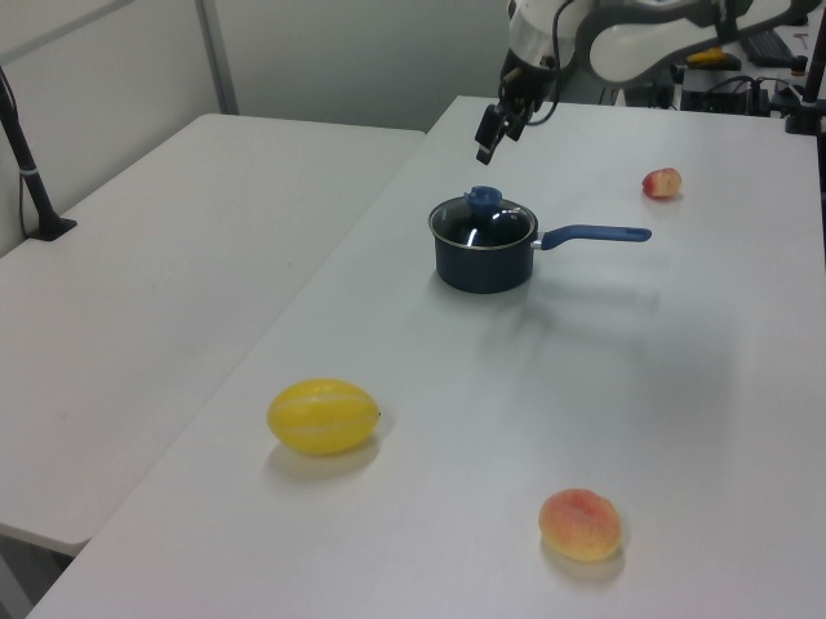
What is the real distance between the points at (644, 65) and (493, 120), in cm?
24.0
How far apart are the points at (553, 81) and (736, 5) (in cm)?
27.6
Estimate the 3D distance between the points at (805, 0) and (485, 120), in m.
0.408
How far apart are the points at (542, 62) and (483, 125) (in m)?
0.119
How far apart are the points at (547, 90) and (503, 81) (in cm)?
6.1
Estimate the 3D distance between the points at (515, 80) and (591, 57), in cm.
16.9
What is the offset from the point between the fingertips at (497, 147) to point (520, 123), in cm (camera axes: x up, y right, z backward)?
3.7, 3.5, 0.0
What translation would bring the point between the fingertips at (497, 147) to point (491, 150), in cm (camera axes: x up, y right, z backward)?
-1.4, -1.5, 4.9
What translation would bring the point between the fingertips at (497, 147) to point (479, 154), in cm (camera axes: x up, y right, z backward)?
-1.8, -3.1, 4.1
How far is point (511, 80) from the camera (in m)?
1.056
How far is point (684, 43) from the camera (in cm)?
86.3
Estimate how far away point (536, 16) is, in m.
0.977
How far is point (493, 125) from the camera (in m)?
1.074
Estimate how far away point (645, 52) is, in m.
0.873
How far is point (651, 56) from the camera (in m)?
0.876
